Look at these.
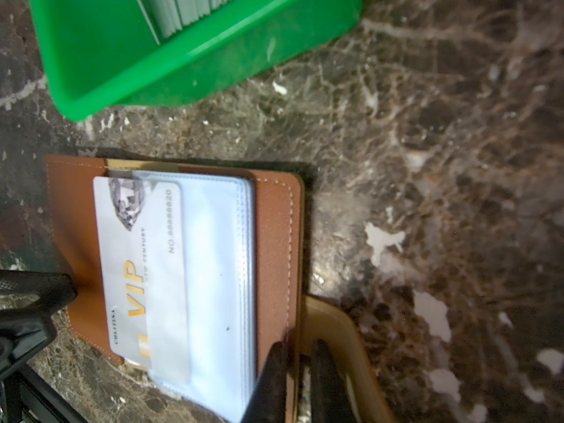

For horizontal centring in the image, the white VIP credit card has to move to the right.
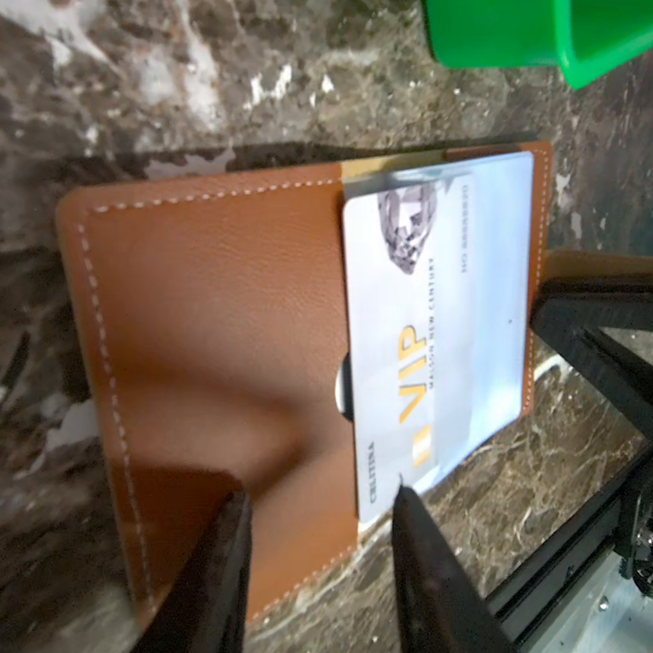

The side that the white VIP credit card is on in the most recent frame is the right.
